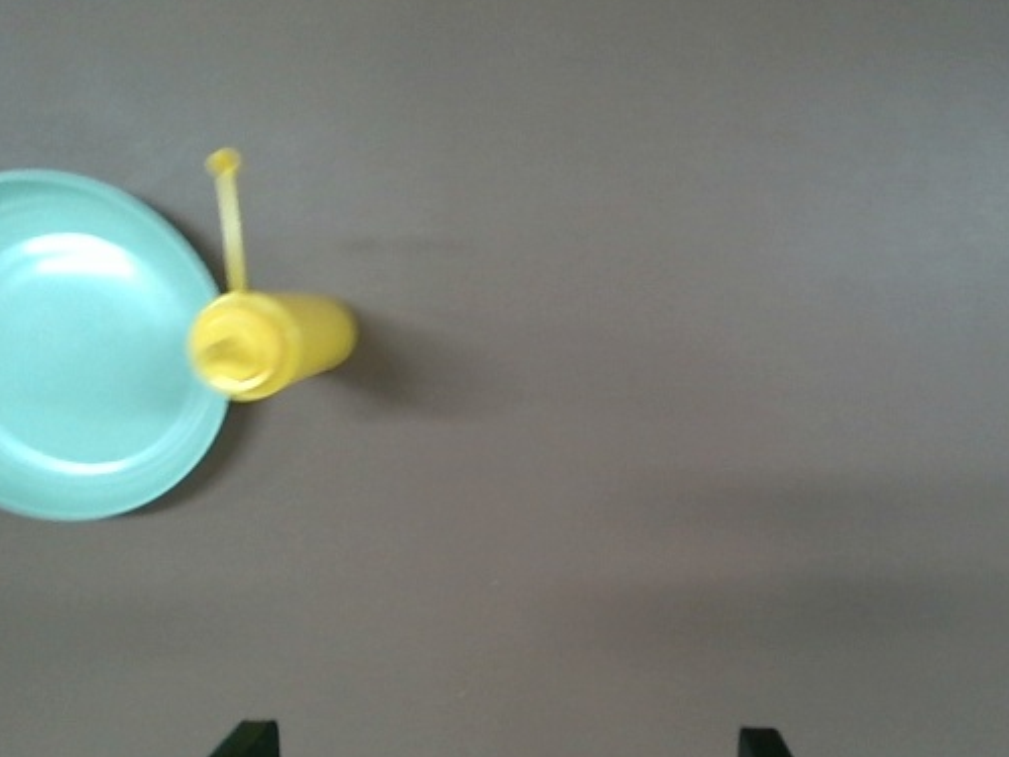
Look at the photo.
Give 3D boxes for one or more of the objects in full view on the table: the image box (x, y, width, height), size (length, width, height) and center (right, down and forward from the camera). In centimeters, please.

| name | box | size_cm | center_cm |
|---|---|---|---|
| yellow plastic bottle | [188, 148, 170, 253] | [10.3, 4.7, 15.4] | [-11.8, -4.8, 41.8] |

